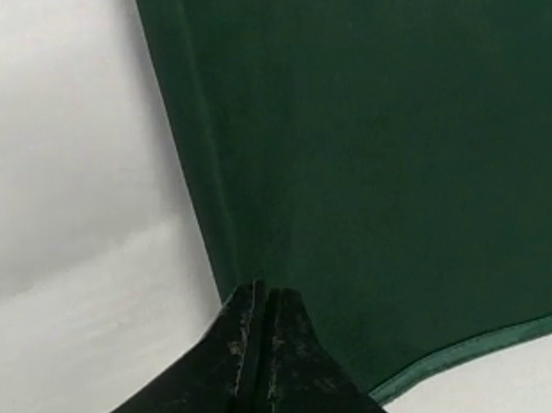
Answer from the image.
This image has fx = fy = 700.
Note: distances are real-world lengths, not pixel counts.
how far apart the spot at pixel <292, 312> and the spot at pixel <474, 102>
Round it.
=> ~0.09 meters
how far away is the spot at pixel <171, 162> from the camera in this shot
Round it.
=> It's roughly 0.17 meters from the lens.
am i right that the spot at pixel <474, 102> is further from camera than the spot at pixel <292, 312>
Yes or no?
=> Yes
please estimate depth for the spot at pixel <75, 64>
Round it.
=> That's 0.16 meters.
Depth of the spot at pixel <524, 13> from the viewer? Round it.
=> Close to 0.18 meters.
